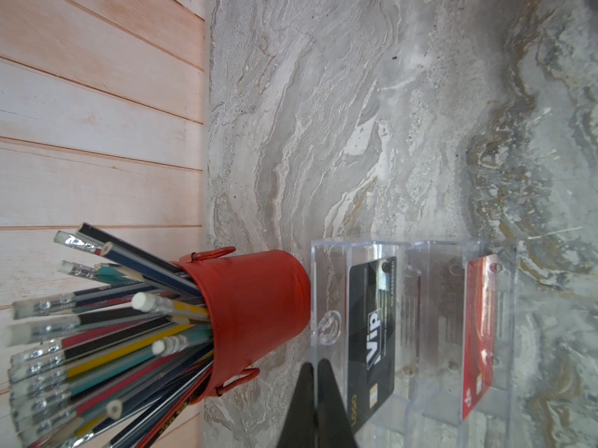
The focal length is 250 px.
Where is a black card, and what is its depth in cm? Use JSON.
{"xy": [371, 346], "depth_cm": 14.3}
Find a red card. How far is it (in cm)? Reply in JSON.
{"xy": [480, 286], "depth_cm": 15.4}
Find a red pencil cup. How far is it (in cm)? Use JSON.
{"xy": [256, 286], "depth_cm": 20.1}
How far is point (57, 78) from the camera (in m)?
0.251
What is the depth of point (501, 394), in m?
0.175
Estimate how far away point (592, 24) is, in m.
0.146
